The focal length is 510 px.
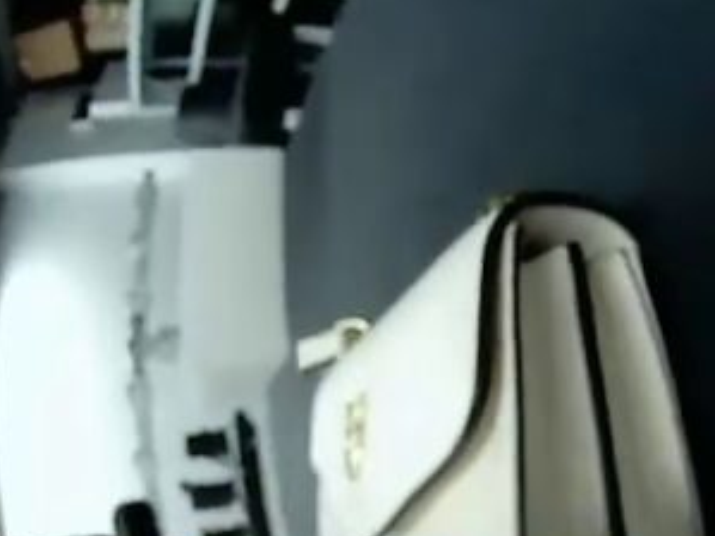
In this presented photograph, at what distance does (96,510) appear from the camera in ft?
7.36

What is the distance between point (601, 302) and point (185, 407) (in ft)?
8.18

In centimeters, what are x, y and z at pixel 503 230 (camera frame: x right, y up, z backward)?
(3.7, 1.0, -13.0)

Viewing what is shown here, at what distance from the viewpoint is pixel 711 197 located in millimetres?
106

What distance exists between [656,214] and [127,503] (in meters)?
0.63

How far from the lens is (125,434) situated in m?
2.46

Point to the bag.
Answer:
(491, 453)

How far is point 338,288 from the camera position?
427 mm

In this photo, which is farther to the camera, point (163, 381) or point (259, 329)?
point (163, 381)

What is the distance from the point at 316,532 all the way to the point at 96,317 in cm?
266.0

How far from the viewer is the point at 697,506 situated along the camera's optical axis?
0.10 m

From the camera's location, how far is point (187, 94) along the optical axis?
10.009ft

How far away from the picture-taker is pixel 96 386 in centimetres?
255.7

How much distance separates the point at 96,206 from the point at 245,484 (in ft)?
7.15

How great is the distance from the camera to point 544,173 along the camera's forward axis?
0.18 meters

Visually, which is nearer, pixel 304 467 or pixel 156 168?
pixel 304 467

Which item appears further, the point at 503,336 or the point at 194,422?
the point at 194,422

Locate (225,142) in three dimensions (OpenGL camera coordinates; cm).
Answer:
(-92.0, 87.0, -333.3)
